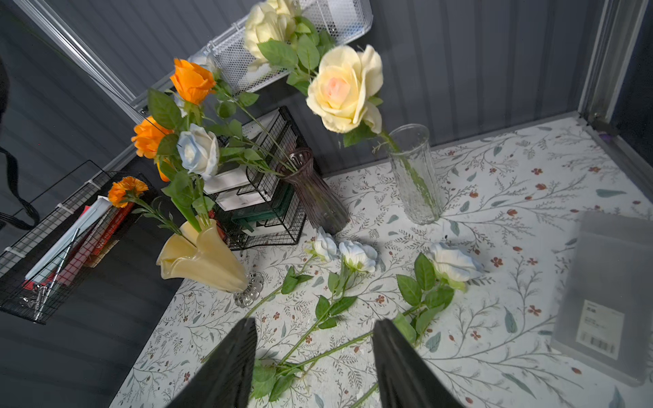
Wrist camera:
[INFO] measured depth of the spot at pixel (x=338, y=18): 408mm
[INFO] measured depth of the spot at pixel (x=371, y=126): 267mm
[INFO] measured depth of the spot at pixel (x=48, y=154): 606mm
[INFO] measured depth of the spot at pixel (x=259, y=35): 324mm
